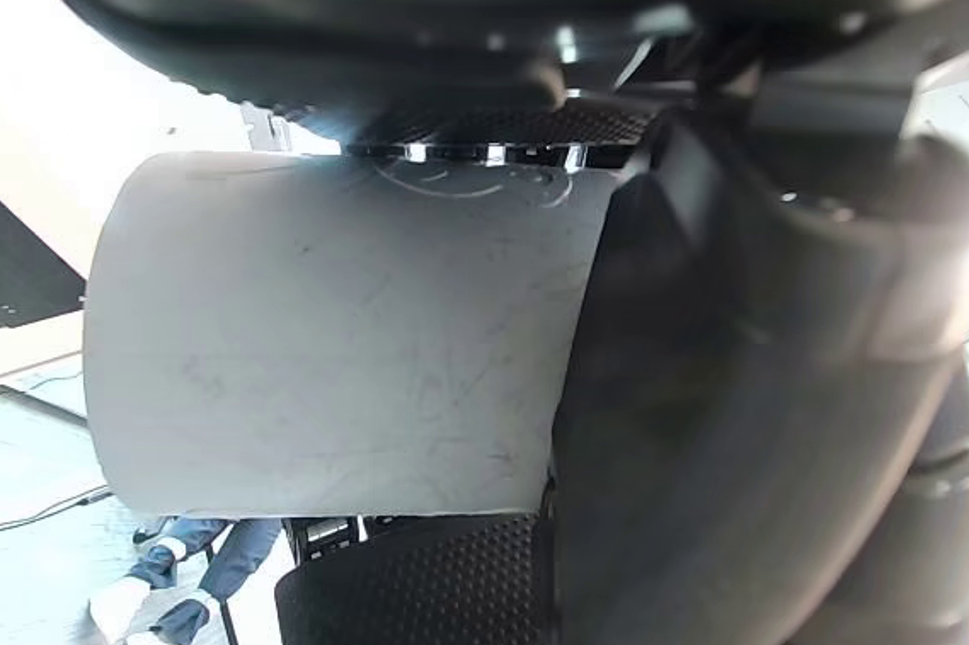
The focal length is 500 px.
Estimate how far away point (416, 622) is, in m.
0.111
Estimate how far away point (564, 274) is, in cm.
7.8
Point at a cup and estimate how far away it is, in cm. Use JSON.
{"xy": [322, 348], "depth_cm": 7.5}
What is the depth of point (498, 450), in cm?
7.8
